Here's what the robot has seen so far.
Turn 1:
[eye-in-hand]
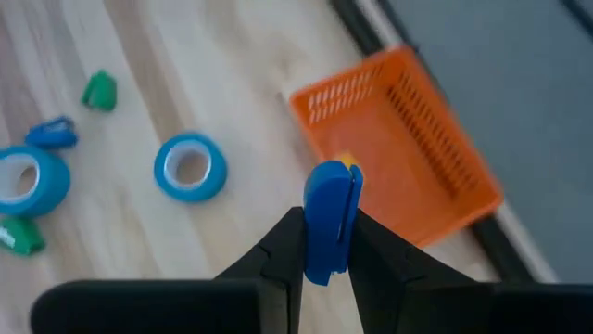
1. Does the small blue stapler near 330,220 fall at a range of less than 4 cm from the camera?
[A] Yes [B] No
[B]
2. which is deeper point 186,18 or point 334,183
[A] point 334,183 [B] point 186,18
[B]
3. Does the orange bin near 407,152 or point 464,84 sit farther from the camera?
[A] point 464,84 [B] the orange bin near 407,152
[A]
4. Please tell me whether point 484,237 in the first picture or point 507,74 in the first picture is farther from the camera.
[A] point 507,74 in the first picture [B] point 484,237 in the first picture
[A]
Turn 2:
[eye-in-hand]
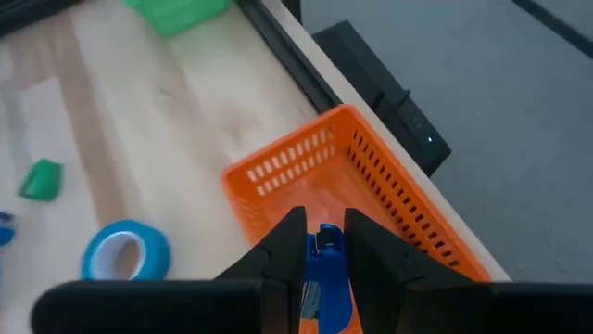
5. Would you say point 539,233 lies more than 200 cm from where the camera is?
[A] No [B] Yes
[A]
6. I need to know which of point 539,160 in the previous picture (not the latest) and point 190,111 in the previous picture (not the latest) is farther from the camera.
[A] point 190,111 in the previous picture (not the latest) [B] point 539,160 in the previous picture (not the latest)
[B]
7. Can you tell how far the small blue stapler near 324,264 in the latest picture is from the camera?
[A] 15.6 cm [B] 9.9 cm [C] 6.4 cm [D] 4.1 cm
[B]
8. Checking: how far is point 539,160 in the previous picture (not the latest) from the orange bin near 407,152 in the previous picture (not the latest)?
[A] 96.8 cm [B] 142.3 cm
[A]
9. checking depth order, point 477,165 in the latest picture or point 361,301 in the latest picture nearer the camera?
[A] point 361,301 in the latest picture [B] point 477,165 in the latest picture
[A]
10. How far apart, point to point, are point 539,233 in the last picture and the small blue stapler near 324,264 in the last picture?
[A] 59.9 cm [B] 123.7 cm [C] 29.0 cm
[B]
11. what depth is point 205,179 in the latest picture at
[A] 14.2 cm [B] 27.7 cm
[B]
